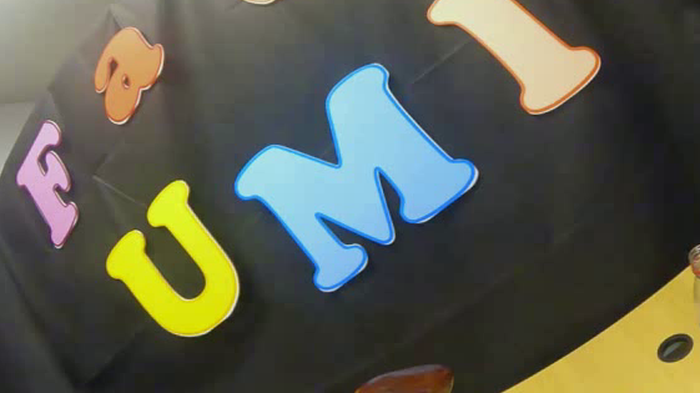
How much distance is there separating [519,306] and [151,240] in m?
0.725

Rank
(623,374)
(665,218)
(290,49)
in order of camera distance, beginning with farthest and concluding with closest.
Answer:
(290,49) → (665,218) → (623,374)

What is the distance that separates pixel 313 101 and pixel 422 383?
642mm

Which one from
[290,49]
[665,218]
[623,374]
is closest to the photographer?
[623,374]

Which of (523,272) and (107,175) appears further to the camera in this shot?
(107,175)

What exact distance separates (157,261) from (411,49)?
2.198 feet

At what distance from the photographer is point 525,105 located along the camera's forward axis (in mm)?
590

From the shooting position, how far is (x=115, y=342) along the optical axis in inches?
31.16

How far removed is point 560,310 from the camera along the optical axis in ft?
1.936

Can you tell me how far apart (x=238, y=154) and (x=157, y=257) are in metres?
0.303

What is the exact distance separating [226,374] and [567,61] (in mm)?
935

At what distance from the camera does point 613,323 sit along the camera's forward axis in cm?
56.4

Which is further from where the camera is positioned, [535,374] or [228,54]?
[228,54]

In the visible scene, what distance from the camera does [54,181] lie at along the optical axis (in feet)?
2.748

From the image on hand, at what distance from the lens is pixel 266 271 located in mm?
710

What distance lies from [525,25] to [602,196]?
1.147 feet

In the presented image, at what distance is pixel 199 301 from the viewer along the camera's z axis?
2.444 ft

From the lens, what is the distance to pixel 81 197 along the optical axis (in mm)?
808

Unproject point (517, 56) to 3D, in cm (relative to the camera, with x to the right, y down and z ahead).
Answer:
(26.8, -26.9, 58.7)

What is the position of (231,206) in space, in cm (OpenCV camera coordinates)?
(-21.9, 1.7, 71.9)

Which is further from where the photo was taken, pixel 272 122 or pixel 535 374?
pixel 272 122

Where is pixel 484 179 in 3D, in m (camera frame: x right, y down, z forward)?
(0.214, -0.035, 0.617)

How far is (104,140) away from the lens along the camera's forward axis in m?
0.787
